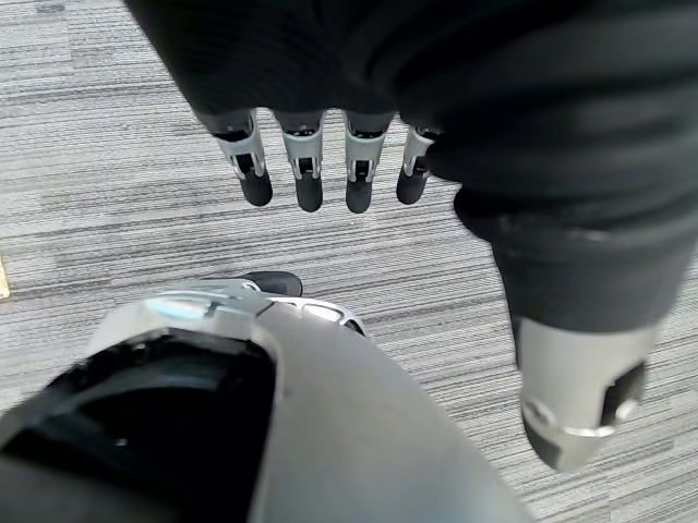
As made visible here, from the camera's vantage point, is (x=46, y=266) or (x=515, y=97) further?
(x=46, y=266)

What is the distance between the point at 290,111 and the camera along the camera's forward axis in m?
0.084

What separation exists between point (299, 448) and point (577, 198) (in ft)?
0.229

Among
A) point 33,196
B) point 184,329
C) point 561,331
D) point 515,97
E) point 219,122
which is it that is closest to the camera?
point 515,97

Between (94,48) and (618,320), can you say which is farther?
(94,48)

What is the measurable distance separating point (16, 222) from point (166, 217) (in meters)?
0.205

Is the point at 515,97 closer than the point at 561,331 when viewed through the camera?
Yes

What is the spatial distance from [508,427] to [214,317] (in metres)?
0.656

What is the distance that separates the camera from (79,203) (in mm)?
507

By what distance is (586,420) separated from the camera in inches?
2.96

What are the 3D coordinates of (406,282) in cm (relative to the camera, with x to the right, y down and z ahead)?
(8.7, 0.3, 59.5)

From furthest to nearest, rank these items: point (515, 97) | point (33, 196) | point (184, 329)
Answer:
point (33, 196)
point (184, 329)
point (515, 97)

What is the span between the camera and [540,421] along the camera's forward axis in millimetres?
81

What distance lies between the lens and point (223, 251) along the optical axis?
54.2 cm

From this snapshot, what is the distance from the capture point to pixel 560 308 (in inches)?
2.47

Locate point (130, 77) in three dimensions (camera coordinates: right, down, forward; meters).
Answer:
(-0.337, -0.304, 0.510)

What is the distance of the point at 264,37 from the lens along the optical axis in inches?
2.46

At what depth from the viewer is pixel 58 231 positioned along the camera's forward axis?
1.654 ft

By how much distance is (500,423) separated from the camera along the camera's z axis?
0.645 metres

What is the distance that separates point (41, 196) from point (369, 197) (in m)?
0.566

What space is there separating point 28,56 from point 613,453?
1.230 metres

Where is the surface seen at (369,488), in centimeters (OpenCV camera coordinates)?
(0.2, 4.1, 6.7)

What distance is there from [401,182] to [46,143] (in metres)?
0.591
